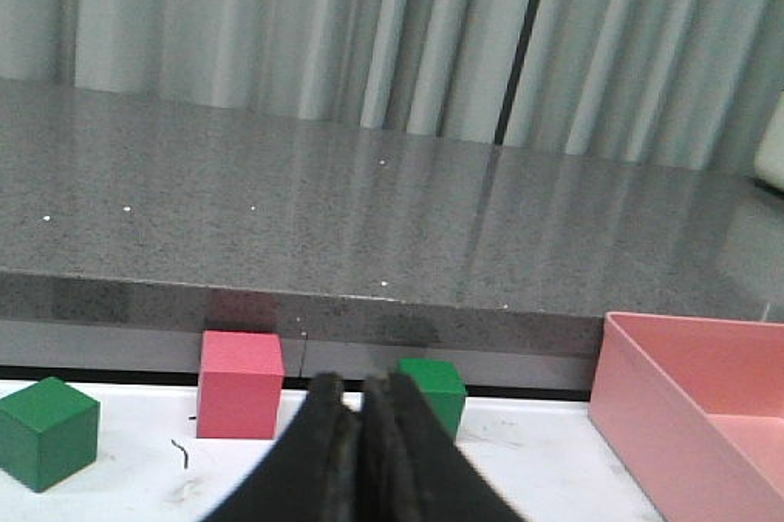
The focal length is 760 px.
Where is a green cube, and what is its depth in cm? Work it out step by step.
Location: (45, 425)
Opposite edges: (45, 379), (45, 488)
Size in pixels = 488 - 379 = 109 px
True size ≈ 7.2 cm
Distance = focal length × true size / size in pixels = 760 × 7.2 / 109 = 50.2 cm
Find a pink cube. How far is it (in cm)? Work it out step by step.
Location: (240, 379)
Opposite edges: (238, 437), (243, 332)
Size in pixels = √((243 - 238)² + (437 - 332)²) = 105 px
True size ≈ 8.1 cm
Distance = focal length × true size / size in pixels = 760 × 8.1 / 105 = 58.6 cm
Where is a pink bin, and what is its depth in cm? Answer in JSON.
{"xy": [732, 417], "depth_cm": 74.3}
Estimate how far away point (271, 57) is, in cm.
120.0
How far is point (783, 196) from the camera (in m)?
1.308
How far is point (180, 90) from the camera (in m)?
1.188
